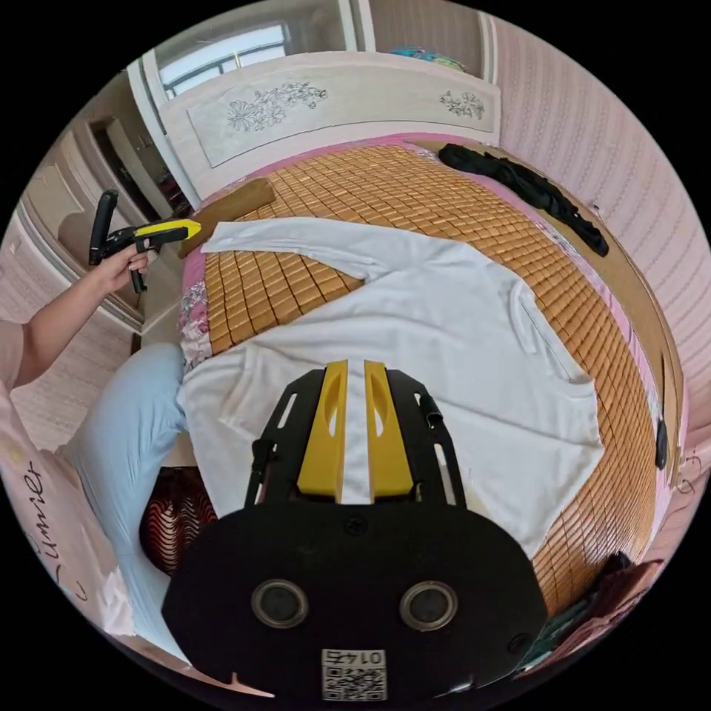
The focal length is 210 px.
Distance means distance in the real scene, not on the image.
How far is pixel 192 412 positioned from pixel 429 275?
0.429m

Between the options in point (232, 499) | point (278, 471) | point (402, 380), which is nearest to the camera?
point (278, 471)

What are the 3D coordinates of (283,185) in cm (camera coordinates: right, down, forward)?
(-21.3, -53.8, 47.9)

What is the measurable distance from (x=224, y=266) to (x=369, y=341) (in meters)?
0.347

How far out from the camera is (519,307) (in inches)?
10.68

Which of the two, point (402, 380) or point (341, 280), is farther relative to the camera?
point (341, 280)

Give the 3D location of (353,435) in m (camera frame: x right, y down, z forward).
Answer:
(0.001, 0.081, 0.220)

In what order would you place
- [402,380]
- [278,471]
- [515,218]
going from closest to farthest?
[278,471]
[402,380]
[515,218]

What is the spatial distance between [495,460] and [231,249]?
0.599 meters

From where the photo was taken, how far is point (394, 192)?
1.347 feet

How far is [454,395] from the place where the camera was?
23.6 cm

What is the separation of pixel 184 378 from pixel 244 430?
170mm

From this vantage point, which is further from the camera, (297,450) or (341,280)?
(341,280)

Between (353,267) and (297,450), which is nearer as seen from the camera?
(297,450)

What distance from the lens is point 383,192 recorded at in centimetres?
41.0

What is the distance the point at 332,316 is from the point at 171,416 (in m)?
0.343

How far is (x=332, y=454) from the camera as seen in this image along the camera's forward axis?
0.068m

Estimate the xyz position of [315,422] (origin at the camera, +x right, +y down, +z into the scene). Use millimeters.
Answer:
(-15, 24, 79)

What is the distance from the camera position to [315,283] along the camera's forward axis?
30.9 cm

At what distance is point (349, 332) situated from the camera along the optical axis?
0.883 feet

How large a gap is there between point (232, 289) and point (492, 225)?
57.0 cm

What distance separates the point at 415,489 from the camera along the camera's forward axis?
5.8cm

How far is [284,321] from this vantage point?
28.9 cm
